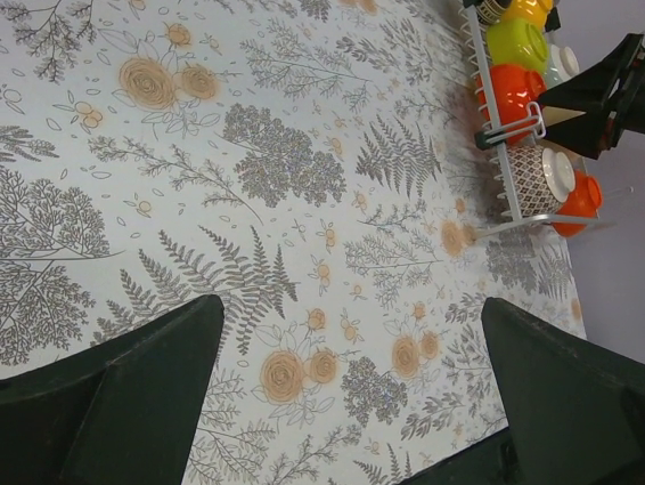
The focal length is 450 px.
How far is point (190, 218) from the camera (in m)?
0.320
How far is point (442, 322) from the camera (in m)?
0.500
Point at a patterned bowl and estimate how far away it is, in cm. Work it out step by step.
Location: (543, 174)
Opposite edges: (538, 146), (548, 213)
Size in pixels = √((548 - 538)² + (213 - 146)²) = 68 px
Actual size ≈ 8.4 cm
Depth = focal length × actual size / size in pixels = 450 × 8.4 / 68 = 55.6 cm
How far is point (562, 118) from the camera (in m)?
0.585
